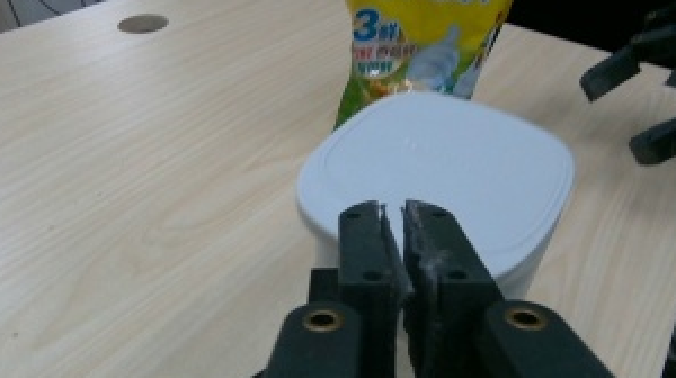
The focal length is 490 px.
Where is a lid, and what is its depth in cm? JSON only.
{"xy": [429, 147], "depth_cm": 16.0}
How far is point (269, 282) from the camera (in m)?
0.262
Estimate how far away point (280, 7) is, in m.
0.551
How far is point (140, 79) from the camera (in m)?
0.415
